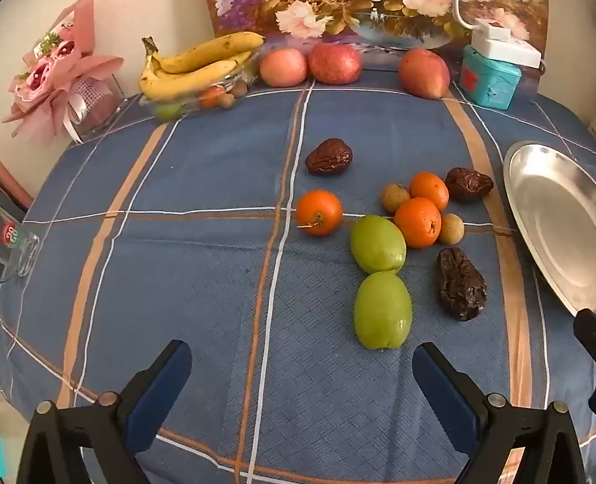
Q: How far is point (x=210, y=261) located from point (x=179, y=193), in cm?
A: 10.2
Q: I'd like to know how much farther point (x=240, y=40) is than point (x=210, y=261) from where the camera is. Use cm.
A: 6.9
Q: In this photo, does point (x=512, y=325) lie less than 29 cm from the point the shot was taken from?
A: Yes.
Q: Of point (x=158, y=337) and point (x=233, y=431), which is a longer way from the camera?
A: point (x=158, y=337)
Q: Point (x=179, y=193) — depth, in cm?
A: 27.0
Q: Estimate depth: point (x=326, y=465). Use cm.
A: 12.9
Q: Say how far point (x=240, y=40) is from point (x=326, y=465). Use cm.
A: 47.4
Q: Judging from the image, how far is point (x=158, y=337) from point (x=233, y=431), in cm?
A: 10.0
